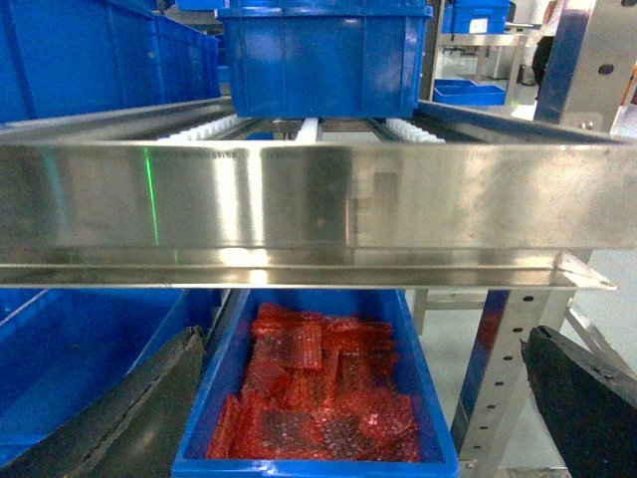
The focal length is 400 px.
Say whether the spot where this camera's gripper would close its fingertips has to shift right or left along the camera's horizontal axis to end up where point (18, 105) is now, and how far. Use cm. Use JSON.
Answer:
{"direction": "left", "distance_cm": 32.0}

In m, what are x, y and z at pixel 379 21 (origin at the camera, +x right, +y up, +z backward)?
(0.086, 0.361, -0.631)

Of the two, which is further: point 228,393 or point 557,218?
point 228,393

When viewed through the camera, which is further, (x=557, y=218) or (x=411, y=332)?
(x=411, y=332)

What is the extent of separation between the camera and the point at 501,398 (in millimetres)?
552

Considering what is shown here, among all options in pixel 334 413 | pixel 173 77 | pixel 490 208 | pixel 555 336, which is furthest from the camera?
pixel 173 77

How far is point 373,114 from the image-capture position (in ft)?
2.308

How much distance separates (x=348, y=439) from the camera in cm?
60.0

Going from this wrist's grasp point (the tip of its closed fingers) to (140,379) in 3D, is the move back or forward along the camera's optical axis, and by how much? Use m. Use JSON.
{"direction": "back", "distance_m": 0.023}

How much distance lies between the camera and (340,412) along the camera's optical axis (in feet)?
2.125

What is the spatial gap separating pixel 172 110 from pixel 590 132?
579mm

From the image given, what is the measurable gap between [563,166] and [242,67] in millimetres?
576

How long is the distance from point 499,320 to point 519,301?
0.123ft

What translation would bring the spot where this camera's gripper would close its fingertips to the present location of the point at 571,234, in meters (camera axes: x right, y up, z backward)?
(0.149, 0.032, -0.154)

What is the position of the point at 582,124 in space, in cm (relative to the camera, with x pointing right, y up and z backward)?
(22.7, 10.9, -35.1)

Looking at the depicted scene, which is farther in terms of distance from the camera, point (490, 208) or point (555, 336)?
point (490, 208)

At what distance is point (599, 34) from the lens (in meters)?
0.318

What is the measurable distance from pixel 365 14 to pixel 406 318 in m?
0.532

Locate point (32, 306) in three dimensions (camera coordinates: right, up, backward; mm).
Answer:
(-620, -123, -842)

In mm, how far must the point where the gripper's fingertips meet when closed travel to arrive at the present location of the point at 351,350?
741

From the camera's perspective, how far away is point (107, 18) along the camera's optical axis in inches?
21.51

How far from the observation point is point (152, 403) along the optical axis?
0.245 feet

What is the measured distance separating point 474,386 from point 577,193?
0.395 meters

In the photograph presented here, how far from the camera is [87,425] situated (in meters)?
0.066

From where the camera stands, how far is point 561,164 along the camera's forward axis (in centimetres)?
23.9

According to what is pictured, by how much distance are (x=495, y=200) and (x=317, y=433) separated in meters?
0.496

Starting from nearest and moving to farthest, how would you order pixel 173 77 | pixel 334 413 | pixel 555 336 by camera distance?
pixel 555 336, pixel 334 413, pixel 173 77
